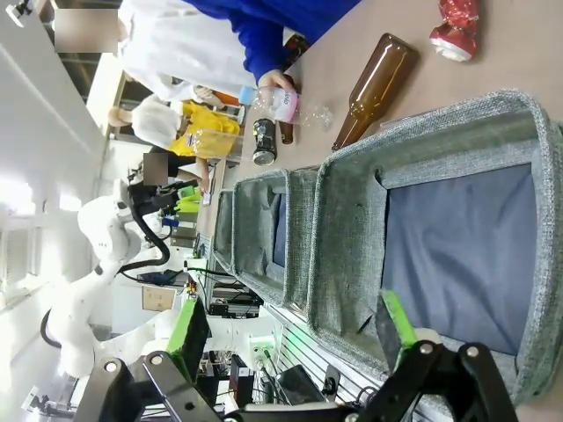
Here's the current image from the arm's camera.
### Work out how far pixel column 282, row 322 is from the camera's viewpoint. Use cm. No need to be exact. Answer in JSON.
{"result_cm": 98}

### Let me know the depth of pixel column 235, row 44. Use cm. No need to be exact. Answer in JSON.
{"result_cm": 107}

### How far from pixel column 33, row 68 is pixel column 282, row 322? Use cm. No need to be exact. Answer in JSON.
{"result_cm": 305}

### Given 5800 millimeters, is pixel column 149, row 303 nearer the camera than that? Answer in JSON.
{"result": true}

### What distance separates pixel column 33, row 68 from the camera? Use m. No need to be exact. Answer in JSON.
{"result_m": 2.03}

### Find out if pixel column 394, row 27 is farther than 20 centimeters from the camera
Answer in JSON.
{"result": true}

